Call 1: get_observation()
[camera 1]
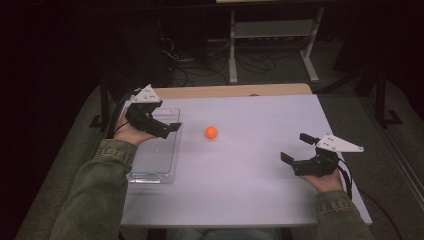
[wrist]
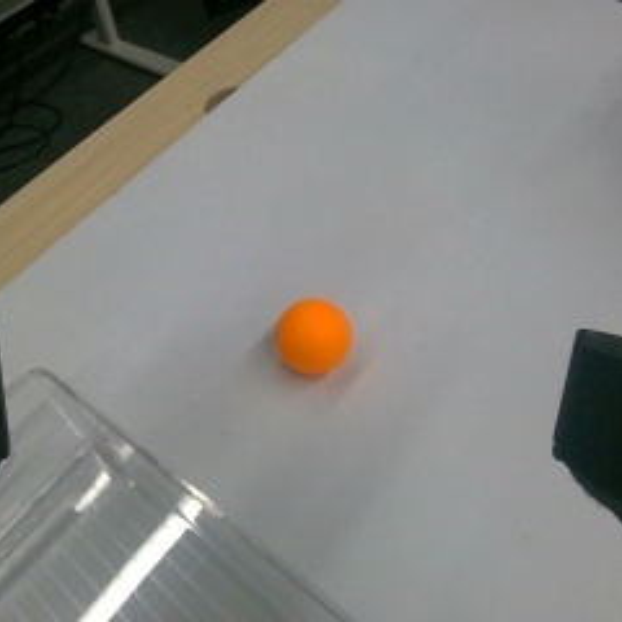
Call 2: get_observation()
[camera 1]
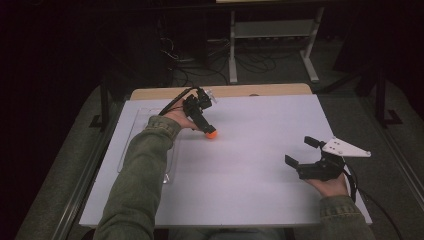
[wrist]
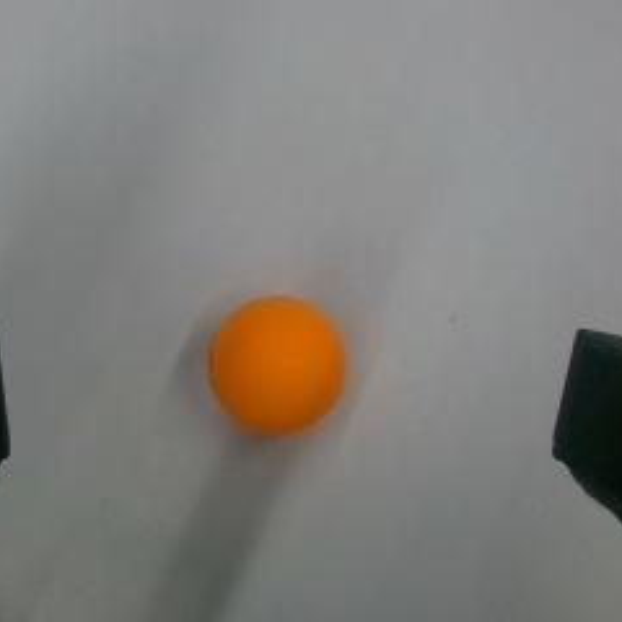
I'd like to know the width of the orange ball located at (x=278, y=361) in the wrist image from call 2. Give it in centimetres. 3.9cm, roughly.
